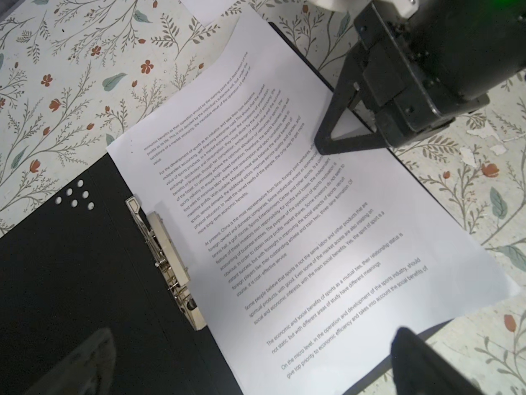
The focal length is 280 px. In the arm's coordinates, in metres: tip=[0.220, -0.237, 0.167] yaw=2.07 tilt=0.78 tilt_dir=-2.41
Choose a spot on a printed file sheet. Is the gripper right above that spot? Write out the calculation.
Printed file sheet: pixel (306, 236)
Where the gripper would land: (288, 301)
Gap right in the picture ≈ 0.019 m
Gap up in the picture ≈ 0.050 m
Picture right, in the arm's axes = (cos(yaw), sin(yaw)) = (cos(2.07), sin(2.07)) = (-0.479, 0.878)
Picture up, in the arm's axes = (-sin(yaw), cos(yaw)) = (-0.878, -0.479)
Move = gap right × picture right + gap up × picture up = 0.019 × (-0.479, 0.878) + 0.050 × (-0.878, -0.479) = (-0.053, -0.007) m
New position = tip + move = (0.220, -0.237) + (-0.053, -0.007) = (0.167, -0.244) m
Length of the move = √((-0.053)² + (-0.007)²) = 0.053 m
Lined up (within 0.02 m)? 0.053 ≥ 0.02, so no
